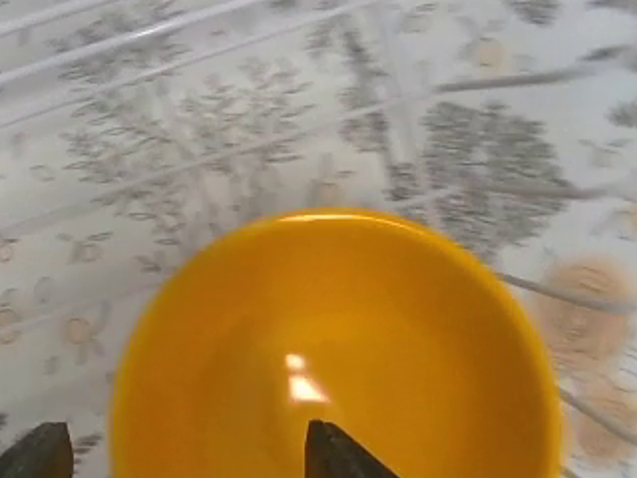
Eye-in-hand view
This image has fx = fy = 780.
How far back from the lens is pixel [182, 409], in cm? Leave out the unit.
20.7
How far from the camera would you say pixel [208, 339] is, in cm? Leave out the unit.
21.4
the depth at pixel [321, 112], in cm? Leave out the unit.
27.4
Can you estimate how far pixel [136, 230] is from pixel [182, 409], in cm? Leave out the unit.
7.6
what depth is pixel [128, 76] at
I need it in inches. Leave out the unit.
10.3
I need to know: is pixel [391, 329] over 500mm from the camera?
no
